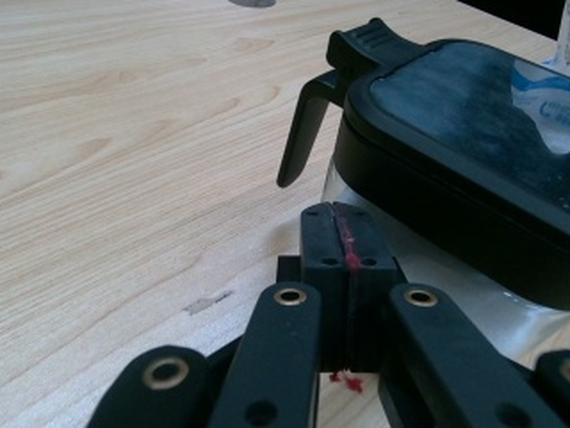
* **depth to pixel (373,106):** 8.5 cm
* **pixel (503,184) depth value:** 8.6 cm
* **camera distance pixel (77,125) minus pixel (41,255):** 5.8 cm
